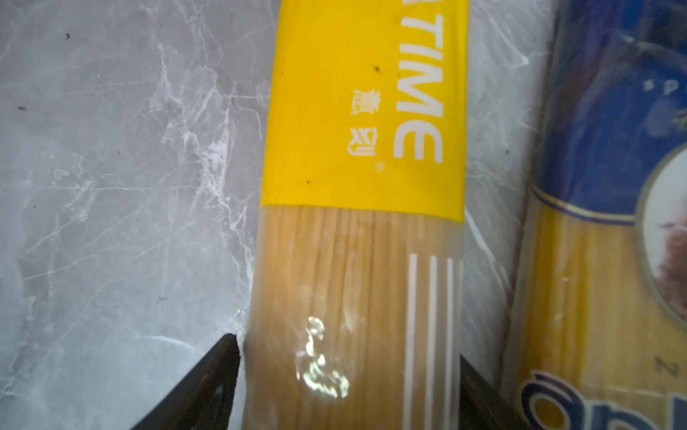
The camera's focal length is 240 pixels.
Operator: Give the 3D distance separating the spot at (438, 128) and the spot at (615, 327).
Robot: 7.2cm
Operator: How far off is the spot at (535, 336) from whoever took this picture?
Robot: 7.9cm
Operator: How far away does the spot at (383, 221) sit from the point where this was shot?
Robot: 6.9cm
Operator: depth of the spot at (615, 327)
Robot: 6.7cm
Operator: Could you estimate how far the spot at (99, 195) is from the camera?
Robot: 12.1cm
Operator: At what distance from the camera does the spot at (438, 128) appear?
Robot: 8.0cm
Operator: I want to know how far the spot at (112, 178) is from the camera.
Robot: 12.2cm
